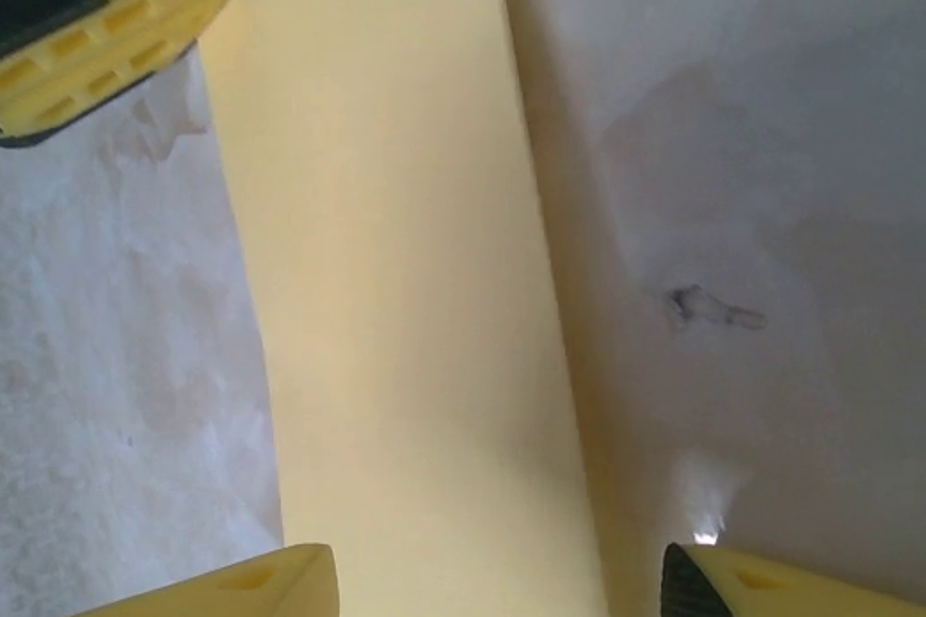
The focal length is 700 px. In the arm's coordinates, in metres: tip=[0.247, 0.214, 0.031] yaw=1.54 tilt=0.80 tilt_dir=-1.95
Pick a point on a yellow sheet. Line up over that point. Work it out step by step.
Yellow sheet: pixel (356, 52)
Spot straight below the gripper: (603, 519)
Offset right in the picture ≈ -0.056 m
Offset up in the picture ≈ 0.075 m
Picture right, in the arm's axes = (cos(yaw), sin(yaw)) = (cos(1.54), sin(1.54)) = (0.031, 1.000)
Picture up, in the arm's axes = (-sin(yaw), cos(yaw)) = (-1.000, 0.031)
Move = offset right × picture right + offset up × picture up = -0.056 × (0.031, 1.000) + 0.075 × (-1.000, 0.031) = (-0.077, -0.054) m
New position = tip + move = (0.247, 0.214) + (-0.077, -0.054) = (0.170, 0.160) m
Distance to move = √((-0.077)² + (-0.054)²) = 0.094 m
Lined up before the move (within 0.02 m)? 0.094 ≥ 0.02, so no
